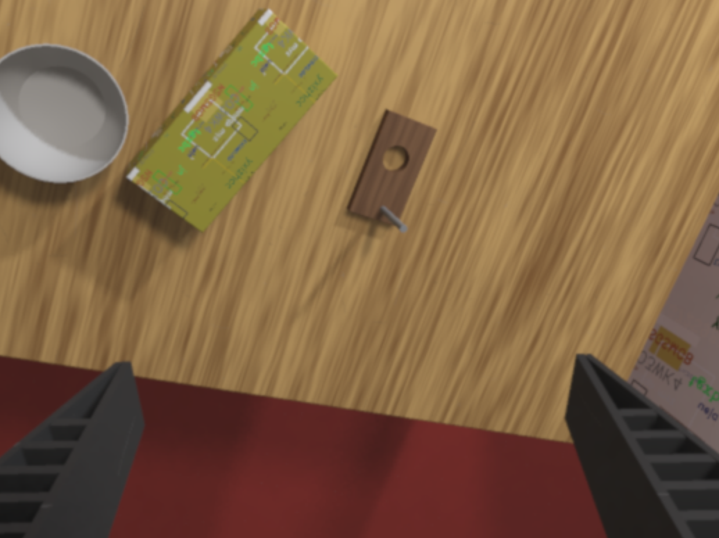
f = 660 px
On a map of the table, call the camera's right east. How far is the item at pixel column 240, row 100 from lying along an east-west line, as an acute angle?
47 deg.
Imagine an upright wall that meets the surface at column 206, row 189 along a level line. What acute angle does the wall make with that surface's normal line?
0 deg.
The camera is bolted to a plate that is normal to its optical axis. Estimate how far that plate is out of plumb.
63 deg.
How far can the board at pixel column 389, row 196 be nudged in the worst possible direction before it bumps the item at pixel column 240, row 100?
5.7 cm.
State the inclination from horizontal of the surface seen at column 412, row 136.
0 deg.
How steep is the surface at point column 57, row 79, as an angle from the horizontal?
0 deg.
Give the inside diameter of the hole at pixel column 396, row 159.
2.2 cm.
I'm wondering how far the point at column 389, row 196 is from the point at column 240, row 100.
14.8 cm.
